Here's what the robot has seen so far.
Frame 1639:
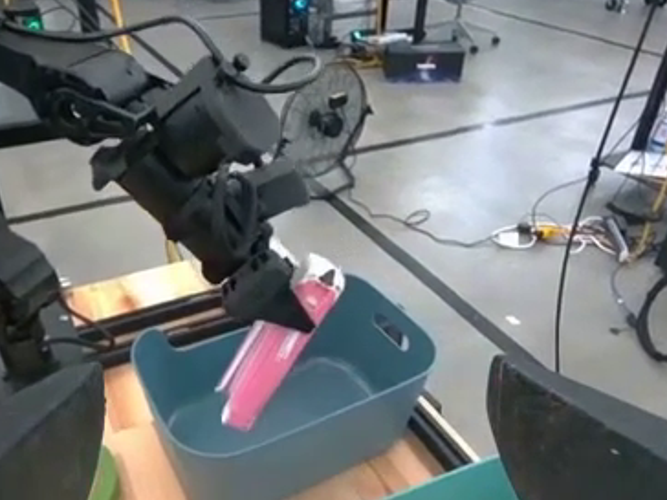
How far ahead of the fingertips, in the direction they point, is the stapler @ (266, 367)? 14.4in.
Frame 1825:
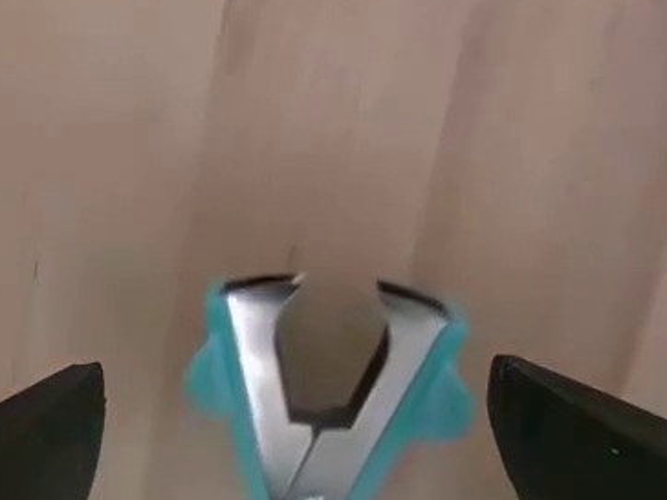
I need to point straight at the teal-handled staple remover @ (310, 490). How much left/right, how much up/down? Right 0.1in; down 0.8in.
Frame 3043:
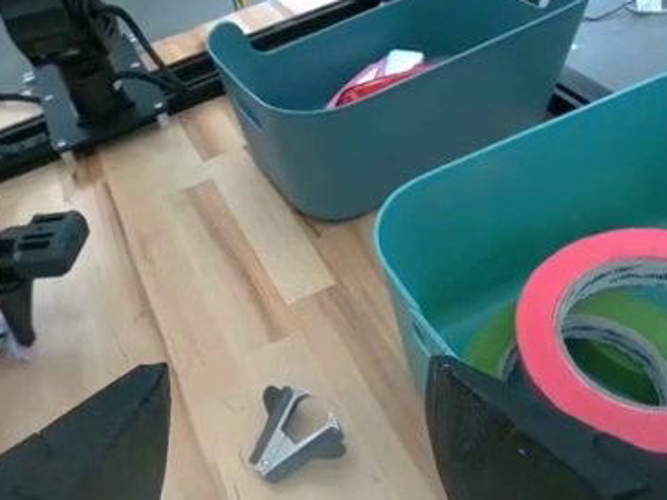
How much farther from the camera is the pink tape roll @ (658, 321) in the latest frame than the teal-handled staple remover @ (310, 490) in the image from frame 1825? 7.8in.
